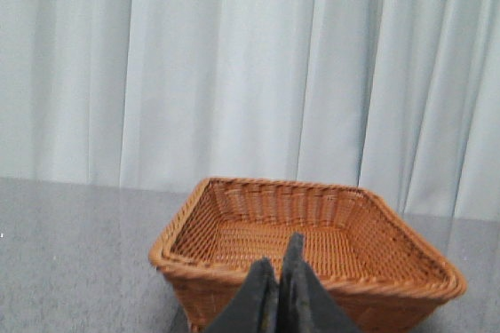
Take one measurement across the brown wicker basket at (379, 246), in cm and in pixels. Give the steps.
Actual span ≈ 24.1 cm
Edge pixels: (150, 251), (453, 266)
Span in pixels = √((453 − 150)² + (266 − 251)²) = 303 px
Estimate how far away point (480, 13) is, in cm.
76.1
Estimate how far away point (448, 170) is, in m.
0.820
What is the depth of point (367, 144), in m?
0.780
